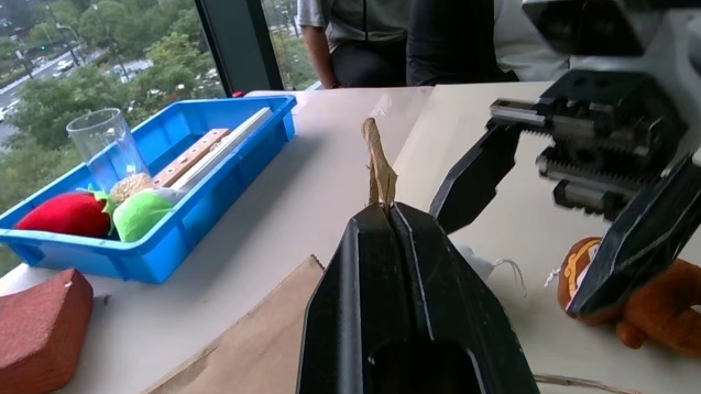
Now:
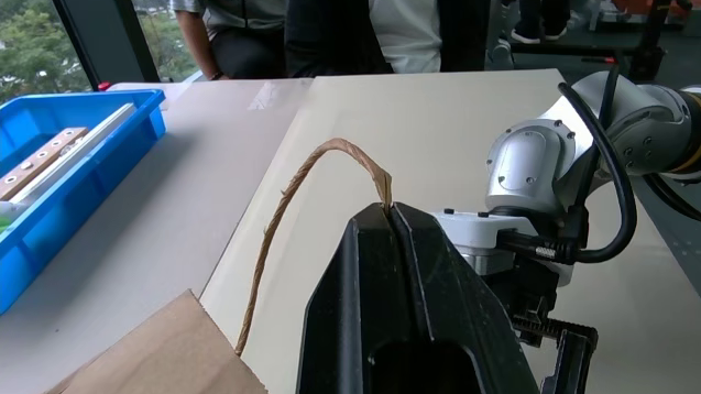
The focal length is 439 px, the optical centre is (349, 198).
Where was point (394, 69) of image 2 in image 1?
[519, 78]
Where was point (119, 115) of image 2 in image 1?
[257, 117]
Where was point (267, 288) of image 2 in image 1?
hidden
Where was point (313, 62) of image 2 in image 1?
[434, 71]
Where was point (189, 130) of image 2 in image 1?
[316, 133]
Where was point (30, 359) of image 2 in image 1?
[184, 323]
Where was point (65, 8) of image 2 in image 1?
[210, 26]
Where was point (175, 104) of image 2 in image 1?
[302, 109]
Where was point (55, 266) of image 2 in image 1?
[203, 247]
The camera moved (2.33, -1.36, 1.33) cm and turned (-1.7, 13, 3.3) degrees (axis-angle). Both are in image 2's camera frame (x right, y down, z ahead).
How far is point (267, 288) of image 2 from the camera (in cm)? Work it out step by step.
Same point in image 1: hidden, so can't triangulate
Estimated depth ≈ 36.7 cm
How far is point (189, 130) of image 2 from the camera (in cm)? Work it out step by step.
Same point in image 1: (316, 133)
Lens distortion: small
With the camera's turn undone = (316, 133) rotated by (1.7, -13, -3.3) degrees = (208, 121)
Parallax in x = 208 − 189 = 19 px
Pixels from centre = 208 − 349 = -141 px
Depth = (focal length × move right − pixels from centre × move ahead) / parallax = (439 × 2.33 − (-141) × 1.33) / 19 = (1022.87 − (-187.53)) / 19 = 1210.4 / 19 = 63.7 cm
